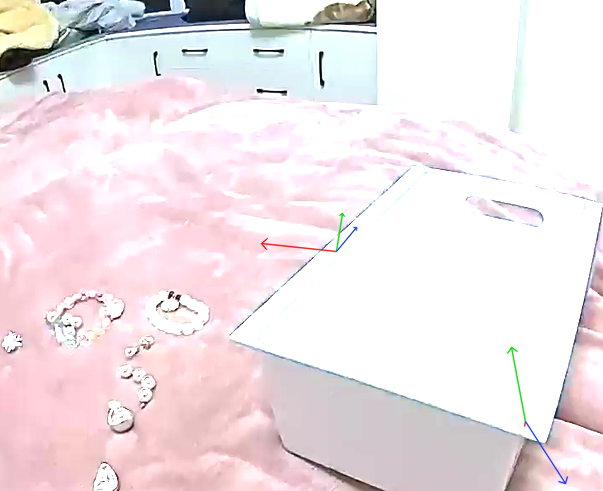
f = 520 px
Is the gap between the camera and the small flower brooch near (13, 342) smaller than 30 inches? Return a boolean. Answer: true
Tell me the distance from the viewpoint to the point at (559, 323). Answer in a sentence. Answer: Looking through the camera, the point at (559, 323) is about 10.9 inches away.
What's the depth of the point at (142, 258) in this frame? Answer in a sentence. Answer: In camera coordinates, the point at (142, 258) has a depth of 22.3 inches.
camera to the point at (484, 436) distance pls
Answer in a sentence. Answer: From the lens, the point at (484, 436) is about 9.0 inches away.
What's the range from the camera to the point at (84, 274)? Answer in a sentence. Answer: The range from the camera to the point at (84, 274) is 21.4 inches.
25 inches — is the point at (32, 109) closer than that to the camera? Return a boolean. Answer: false
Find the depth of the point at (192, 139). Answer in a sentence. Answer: The point at (192, 139) sits 33.3 inches from the camera.
